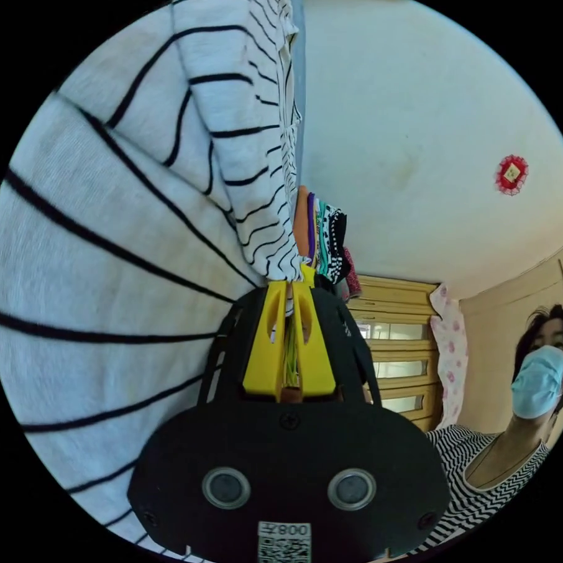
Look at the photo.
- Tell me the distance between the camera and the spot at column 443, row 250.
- 1.2 meters
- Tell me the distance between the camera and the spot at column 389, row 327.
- 1.8 meters
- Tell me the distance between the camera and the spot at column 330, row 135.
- 0.6 meters
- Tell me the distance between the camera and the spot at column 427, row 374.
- 1.5 meters
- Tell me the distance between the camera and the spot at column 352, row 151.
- 0.7 meters
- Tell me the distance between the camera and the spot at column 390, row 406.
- 1.5 meters
